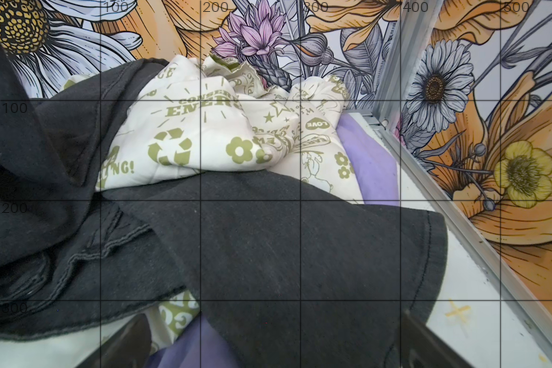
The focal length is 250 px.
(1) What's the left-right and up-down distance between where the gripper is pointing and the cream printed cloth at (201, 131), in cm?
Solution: 4.5 cm left, 4.4 cm up.
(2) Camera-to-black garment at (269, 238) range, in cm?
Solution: Around 14.7 cm.
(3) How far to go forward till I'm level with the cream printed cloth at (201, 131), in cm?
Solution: Around 10.0 cm.
